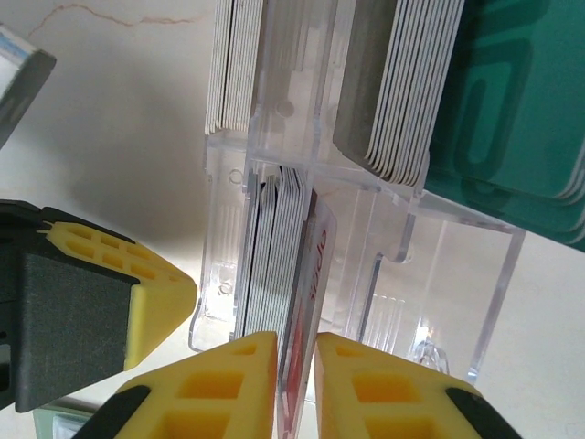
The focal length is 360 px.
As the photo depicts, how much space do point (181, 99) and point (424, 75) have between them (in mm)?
138

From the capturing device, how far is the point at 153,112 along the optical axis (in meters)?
0.180

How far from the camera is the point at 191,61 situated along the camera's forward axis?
17.0cm

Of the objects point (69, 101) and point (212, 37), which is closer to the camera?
point (212, 37)

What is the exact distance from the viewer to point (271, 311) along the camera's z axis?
0.111 meters

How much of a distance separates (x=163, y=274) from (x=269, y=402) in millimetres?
88

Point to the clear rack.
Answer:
(402,265)

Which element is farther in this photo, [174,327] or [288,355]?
[174,327]

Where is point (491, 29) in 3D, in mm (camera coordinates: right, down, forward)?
(38, -36, 67)

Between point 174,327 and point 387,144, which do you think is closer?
point 387,144

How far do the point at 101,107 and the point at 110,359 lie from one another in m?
0.125

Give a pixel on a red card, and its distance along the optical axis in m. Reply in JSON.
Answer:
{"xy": [308, 274], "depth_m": 0.101}

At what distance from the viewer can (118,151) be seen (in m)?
0.188

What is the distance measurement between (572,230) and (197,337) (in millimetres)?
194

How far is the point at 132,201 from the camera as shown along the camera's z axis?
19.4cm

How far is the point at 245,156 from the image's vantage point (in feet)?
0.572

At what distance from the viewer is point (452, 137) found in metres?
0.076

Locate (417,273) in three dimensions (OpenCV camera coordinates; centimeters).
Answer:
(6.2, 2.7, 17.7)

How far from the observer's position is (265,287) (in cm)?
10.9
